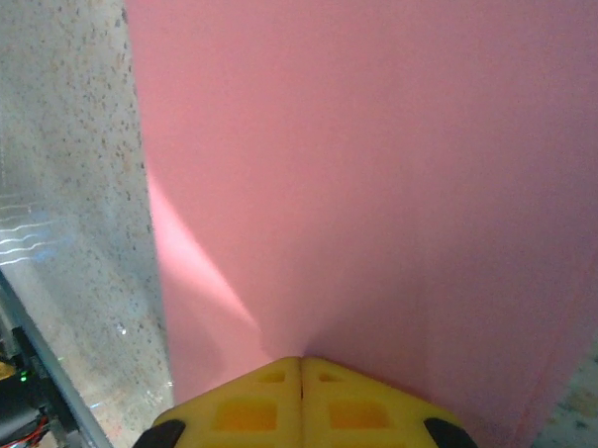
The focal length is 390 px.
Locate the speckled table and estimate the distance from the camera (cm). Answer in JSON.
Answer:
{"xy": [58, 140], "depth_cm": 19.3}

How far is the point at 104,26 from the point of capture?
0.430 ft

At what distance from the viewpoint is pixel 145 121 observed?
0.125 m

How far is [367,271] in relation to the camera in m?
0.076

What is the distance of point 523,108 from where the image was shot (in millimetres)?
51

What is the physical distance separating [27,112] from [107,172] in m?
0.116

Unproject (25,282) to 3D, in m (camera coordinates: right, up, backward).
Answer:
(-0.263, -0.056, -0.366)

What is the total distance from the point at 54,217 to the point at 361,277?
0.736 ft

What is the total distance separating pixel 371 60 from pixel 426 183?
0.023m

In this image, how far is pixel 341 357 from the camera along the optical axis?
0.087 m

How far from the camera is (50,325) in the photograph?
321 millimetres

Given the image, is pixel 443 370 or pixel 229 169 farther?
pixel 229 169

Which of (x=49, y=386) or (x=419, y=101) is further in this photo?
(x=49, y=386)

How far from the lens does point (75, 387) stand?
0.307 m

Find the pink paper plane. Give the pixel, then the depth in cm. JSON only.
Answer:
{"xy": [375, 170], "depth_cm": 7.0}

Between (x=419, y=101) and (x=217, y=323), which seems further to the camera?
(x=217, y=323)

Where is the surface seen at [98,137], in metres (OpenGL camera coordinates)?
(-0.081, 0.035, -0.156)

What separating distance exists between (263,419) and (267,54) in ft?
0.243

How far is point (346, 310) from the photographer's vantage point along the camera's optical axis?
0.268ft
